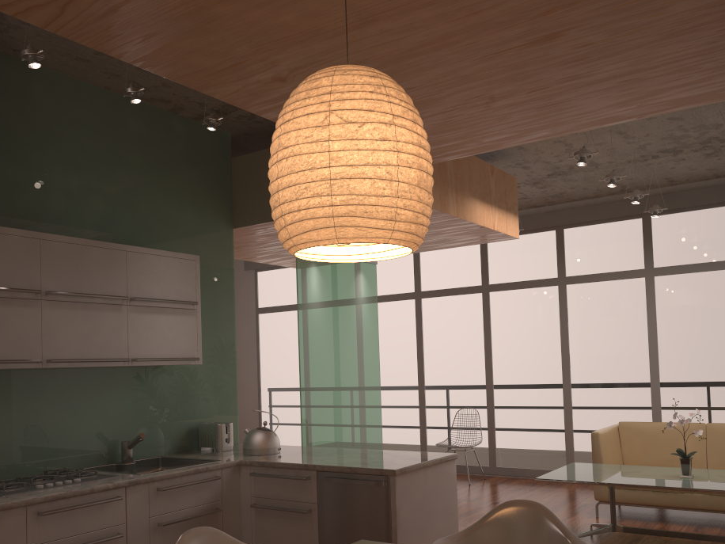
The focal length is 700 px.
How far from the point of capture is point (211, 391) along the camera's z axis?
528cm

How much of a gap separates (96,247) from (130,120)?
1.21 meters

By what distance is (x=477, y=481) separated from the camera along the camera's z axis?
8.52 m

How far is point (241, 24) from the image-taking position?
9.05 ft

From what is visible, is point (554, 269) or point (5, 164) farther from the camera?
point (554, 269)

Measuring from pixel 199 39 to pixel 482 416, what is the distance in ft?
23.3

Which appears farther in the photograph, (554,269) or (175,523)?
(554,269)

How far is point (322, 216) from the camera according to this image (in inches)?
62.7

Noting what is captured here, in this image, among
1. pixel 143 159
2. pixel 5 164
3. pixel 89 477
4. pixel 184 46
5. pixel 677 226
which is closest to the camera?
pixel 184 46

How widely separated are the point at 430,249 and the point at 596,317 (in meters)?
2.63

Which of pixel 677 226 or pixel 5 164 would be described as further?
pixel 677 226

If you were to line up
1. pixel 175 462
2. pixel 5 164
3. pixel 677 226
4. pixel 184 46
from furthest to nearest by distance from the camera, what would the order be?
pixel 677 226
pixel 175 462
pixel 5 164
pixel 184 46

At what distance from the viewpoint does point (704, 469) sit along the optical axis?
5432 millimetres

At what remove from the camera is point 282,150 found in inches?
65.4

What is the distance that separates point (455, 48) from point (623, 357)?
6.04m

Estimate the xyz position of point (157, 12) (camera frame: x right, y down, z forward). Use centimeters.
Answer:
(-75, -94, 265)

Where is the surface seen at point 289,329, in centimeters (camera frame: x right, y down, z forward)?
(-116, 92, 1101)

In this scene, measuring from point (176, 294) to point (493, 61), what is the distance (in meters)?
2.56

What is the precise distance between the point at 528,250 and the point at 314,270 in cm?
347

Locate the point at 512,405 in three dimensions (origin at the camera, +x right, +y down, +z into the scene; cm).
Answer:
(191, 171, 879)

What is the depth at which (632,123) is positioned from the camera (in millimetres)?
5862

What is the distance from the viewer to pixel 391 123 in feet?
5.34

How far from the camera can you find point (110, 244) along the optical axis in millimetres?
4254
